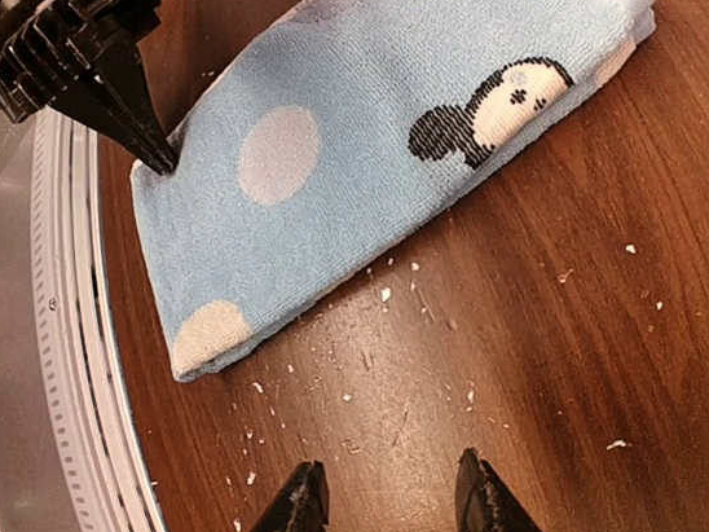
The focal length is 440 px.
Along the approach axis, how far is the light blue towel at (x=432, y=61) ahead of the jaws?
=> 4.0 in from the fingertips.
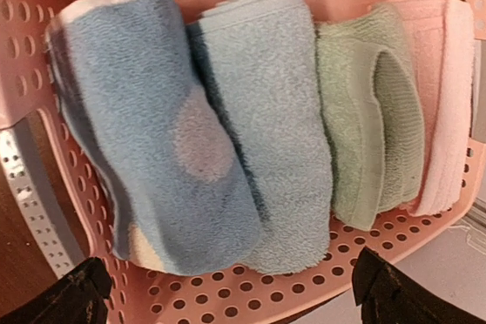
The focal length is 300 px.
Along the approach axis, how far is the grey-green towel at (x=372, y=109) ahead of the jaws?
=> 2.8 in from the fingertips.
